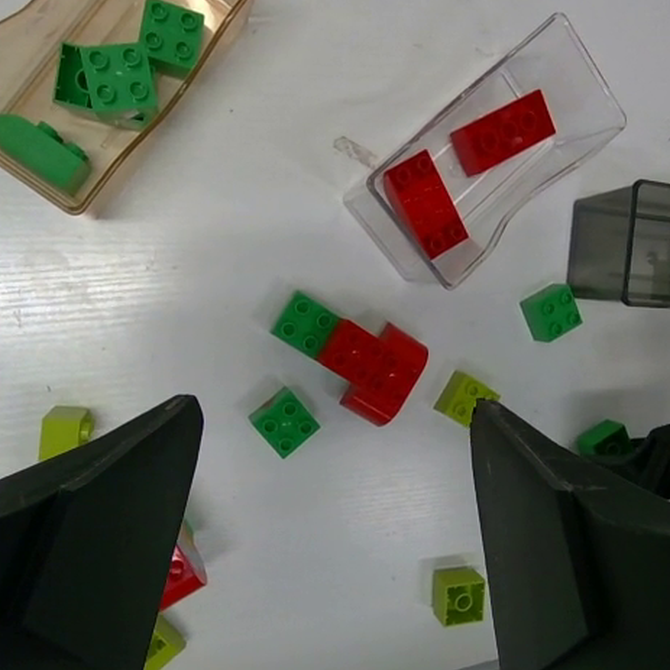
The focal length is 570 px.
Which image direction, left or right, takes a centred tool away from the tan container at pixel <2, 75>? Right
I want a half-size crop that excludes the part of the tan container at pixel <2, 75>. Which half do I discard, left or right? Left
